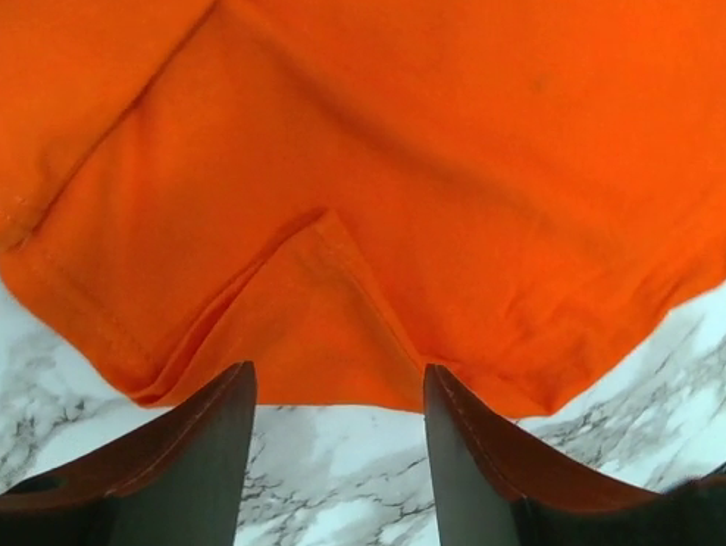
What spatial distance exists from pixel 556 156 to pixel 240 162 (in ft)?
0.36

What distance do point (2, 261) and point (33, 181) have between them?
0.03m

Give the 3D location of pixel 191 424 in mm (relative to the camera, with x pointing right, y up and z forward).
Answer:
(-30, -27, 100)

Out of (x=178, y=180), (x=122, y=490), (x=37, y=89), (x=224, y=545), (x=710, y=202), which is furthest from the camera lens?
(x=710, y=202)

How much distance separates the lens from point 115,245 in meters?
0.18

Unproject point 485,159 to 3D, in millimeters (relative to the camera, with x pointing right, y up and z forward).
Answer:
(42, 39, 200)

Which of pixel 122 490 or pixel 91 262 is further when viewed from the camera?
pixel 91 262

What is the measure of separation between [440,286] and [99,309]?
11.9 cm

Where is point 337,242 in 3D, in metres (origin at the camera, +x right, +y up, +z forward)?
(-0.009, 0.010, 0.197)

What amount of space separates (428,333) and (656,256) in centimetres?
9.6

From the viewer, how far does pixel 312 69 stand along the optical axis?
0.18 metres

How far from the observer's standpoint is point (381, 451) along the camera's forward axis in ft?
0.78

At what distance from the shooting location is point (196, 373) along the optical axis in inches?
7.81

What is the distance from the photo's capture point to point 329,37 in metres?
0.18

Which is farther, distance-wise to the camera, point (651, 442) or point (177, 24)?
point (651, 442)

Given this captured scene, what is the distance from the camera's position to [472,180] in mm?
202

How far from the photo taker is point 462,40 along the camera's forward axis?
0.19 metres

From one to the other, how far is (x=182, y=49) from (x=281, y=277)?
76mm

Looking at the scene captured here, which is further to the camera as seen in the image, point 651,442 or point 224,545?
point 651,442

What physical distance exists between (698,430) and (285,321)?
0.20 m

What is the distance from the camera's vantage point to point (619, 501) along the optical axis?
3.9 cm

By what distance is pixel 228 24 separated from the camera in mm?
171

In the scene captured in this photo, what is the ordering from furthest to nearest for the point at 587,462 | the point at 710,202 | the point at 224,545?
1. the point at 587,462
2. the point at 710,202
3. the point at 224,545
